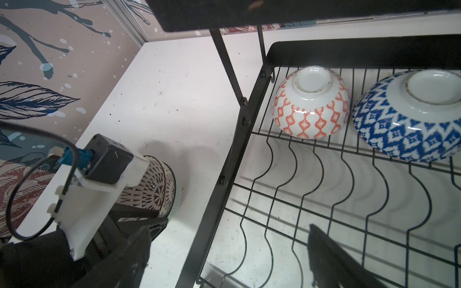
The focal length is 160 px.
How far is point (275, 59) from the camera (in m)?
0.302
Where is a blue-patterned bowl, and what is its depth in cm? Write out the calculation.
Location: (409, 114)
Edges: (406, 71), (406, 160)
Size in pixels = 160 − 71 = 89 px
True size ≈ 10.1 cm
Distance from the camera = focal length × true size ÷ size in pixels = 160 × 10.1 ÷ 89 = 18.2 cm
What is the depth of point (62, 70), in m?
0.491
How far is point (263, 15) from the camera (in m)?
0.063
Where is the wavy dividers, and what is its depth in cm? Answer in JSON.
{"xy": [333, 204], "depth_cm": 20.8}
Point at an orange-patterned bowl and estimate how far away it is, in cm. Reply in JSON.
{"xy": [310, 102], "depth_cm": 22.1}
